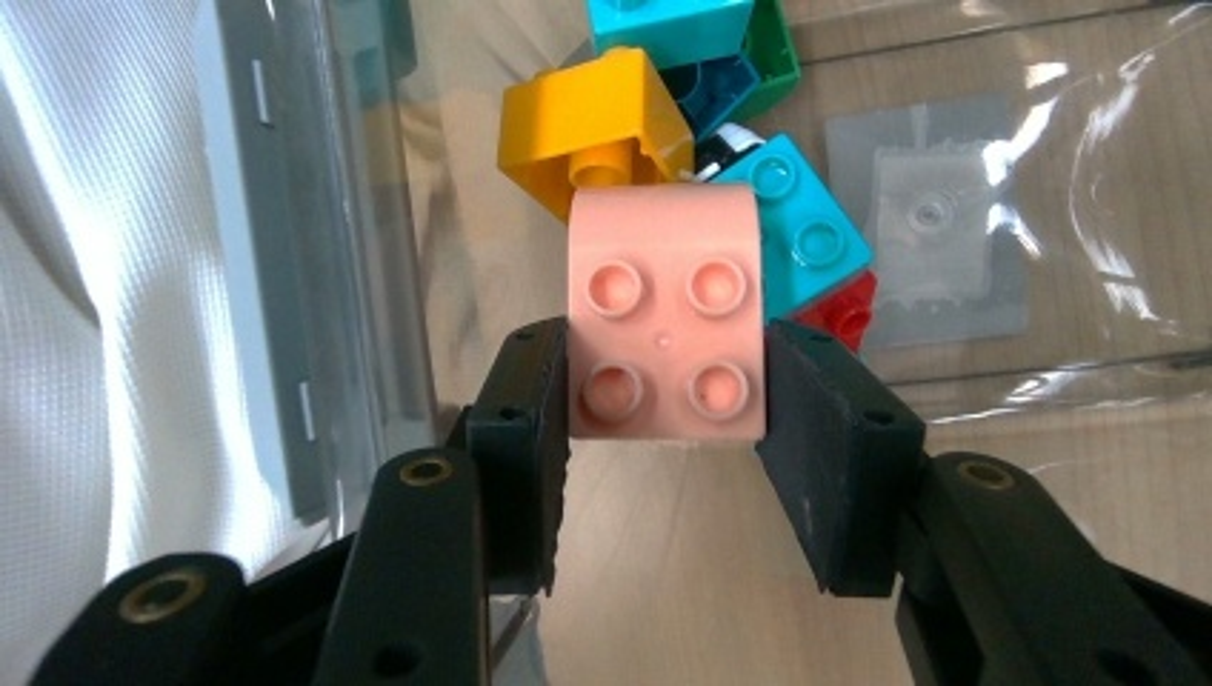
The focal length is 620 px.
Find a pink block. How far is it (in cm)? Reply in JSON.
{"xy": [667, 373], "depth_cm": 10.3}
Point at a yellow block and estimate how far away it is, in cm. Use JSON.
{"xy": [595, 132], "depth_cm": 12.0}
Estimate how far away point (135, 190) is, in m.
0.192
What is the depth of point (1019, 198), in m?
0.180
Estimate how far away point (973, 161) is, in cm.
18.0
